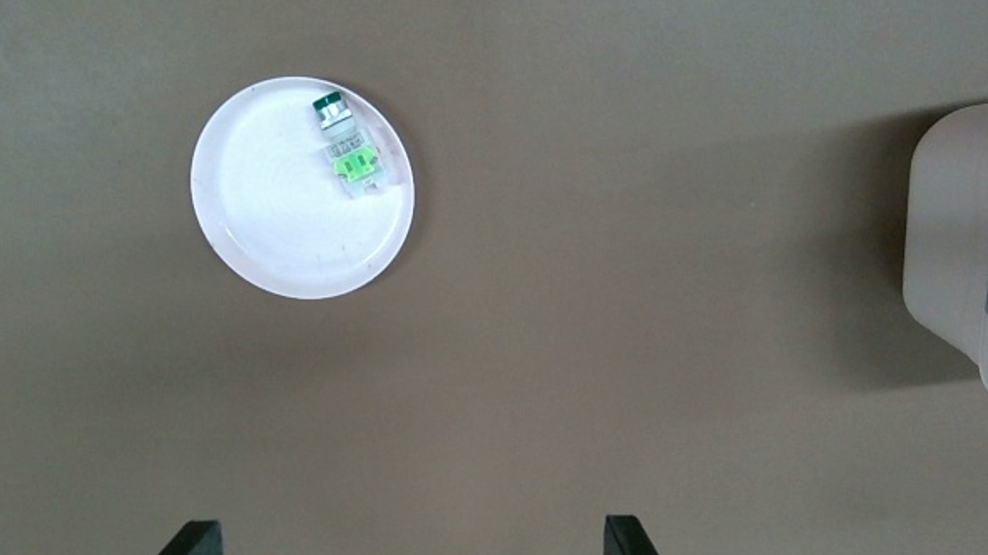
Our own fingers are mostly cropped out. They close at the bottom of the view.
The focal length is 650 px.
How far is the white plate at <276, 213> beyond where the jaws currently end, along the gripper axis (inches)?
15.9 inches
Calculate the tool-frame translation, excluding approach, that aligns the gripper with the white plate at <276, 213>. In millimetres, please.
147 millimetres left, 92 millimetres up
